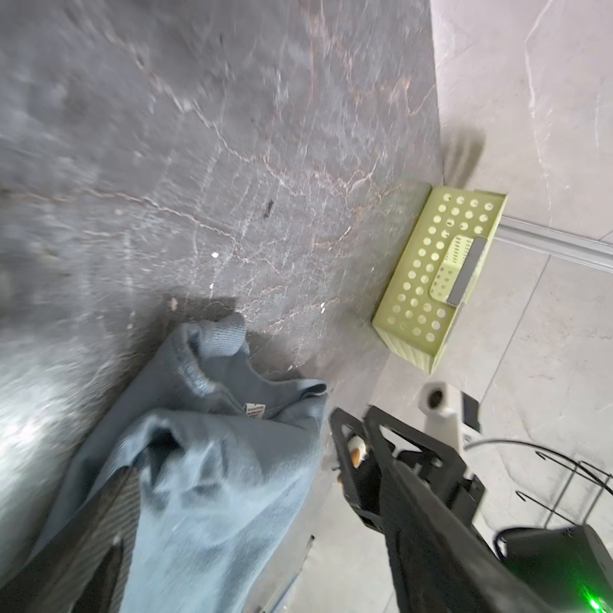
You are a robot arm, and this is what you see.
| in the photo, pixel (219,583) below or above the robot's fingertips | below |
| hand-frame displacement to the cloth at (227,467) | 1.3 cm left / 3.3 cm down / 3.3 cm forward |
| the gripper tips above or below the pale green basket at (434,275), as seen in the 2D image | below |
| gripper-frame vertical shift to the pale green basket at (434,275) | 7.9 cm down |
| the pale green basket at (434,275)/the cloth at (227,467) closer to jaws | the cloth |
